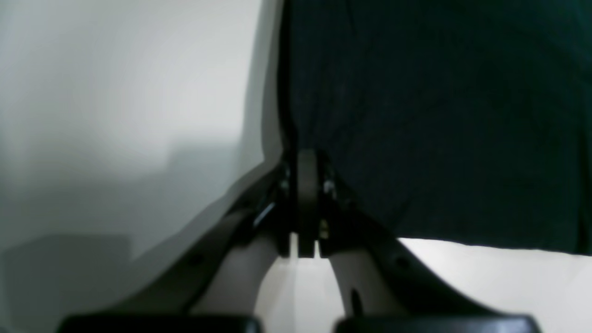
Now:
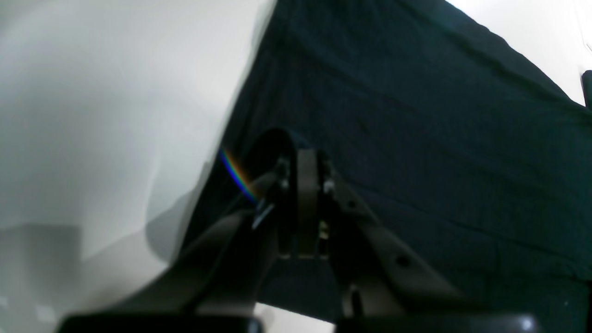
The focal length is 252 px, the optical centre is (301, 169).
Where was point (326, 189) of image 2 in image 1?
on the gripper
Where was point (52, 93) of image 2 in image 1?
out of view
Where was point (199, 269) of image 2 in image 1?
on the gripper
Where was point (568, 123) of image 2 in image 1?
out of view
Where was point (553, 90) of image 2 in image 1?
out of view
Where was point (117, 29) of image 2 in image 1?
out of view
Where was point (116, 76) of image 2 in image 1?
out of view
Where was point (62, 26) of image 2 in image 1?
out of view
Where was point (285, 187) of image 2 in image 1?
on the gripper
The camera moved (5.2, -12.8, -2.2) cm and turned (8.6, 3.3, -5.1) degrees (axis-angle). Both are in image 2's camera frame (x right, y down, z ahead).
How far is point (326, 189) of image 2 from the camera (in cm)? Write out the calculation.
Same point in image 1: it moves with the camera, so can't triangulate
Depth ≈ 9.4 cm
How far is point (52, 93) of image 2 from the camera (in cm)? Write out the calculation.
Same point in image 1: out of view, so can't triangulate
Depth ≈ 14.9 cm
